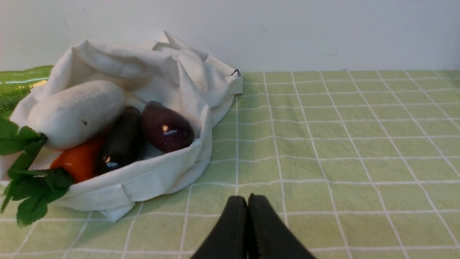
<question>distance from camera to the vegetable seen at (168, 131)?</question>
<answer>32.3 cm</answer>
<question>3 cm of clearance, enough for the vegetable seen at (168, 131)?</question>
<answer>no</answer>
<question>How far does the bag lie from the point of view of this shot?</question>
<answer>40.5 cm</answer>
